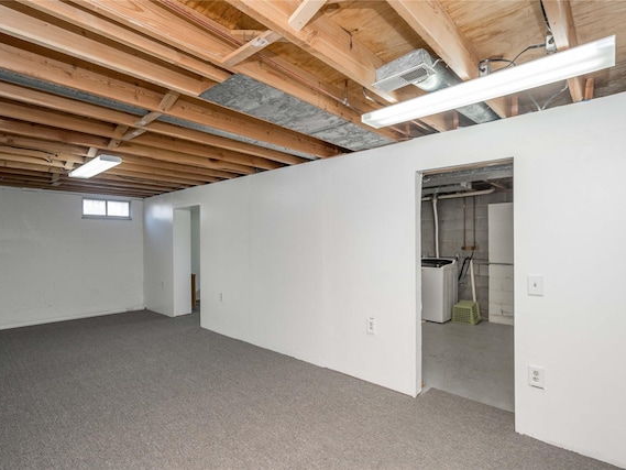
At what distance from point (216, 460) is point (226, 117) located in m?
2.47

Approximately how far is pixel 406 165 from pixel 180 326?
4359mm

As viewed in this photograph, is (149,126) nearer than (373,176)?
Yes

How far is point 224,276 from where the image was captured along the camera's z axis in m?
4.80

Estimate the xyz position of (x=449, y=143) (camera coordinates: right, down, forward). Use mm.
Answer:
(1104, -739, 2658)

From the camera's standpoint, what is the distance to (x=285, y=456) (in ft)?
6.86

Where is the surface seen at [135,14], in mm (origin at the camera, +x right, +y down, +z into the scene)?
(-728, -904, 1338)

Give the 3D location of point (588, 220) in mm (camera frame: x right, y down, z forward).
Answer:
(1749, -91, 2095)

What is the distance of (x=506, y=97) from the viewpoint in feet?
7.76

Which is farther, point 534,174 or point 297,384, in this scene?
point 297,384

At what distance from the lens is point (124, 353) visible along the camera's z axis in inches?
159

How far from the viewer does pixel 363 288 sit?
10.6 feet

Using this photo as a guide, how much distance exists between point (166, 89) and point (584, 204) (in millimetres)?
2882

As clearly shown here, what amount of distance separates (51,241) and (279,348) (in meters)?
4.70

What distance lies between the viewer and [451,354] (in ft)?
12.7

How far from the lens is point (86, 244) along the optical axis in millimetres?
6073

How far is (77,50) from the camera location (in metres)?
1.57

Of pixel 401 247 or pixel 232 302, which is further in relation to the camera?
pixel 232 302

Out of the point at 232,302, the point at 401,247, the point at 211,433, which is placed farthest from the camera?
the point at 232,302

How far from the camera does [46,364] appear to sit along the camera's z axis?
3671 mm

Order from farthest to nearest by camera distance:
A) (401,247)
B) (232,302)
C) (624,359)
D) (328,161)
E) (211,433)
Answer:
1. (232,302)
2. (328,161)
3. (401,247)
4. (211,433)
5. (624,359)

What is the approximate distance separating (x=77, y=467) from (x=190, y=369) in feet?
5.03

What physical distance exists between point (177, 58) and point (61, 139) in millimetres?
2009
